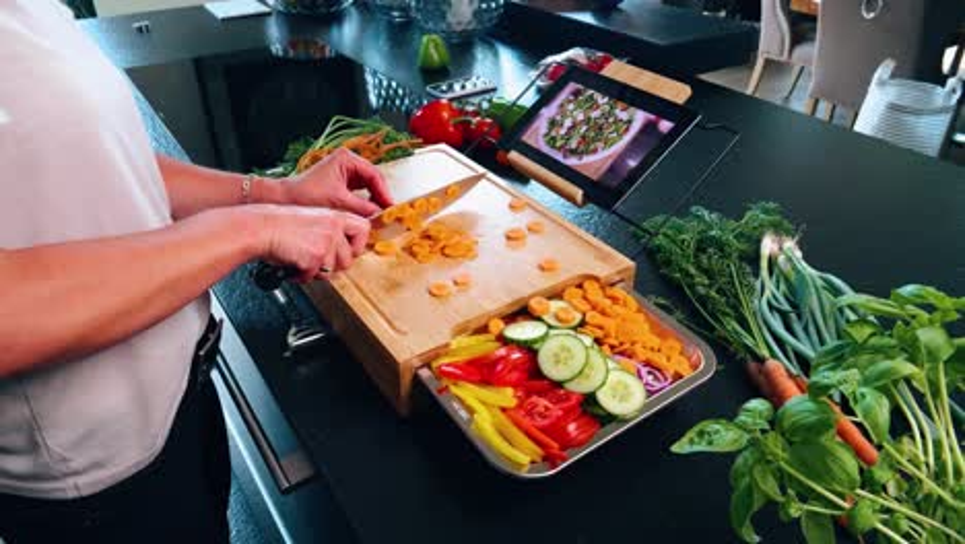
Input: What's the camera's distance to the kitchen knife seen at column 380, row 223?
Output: Approx. 117.6 centimetres.
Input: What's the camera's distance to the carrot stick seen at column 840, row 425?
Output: Approx. 92.4 centimetres.
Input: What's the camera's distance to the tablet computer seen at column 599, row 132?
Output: Approx. 124.6 centimetres.
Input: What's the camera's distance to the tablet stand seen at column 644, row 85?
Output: Approx. 125.4 centimetres.
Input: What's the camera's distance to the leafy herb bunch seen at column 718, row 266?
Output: Approx. 119.9 centimetres.
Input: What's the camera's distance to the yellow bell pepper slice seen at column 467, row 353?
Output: Approx. 101.4 centimetres.
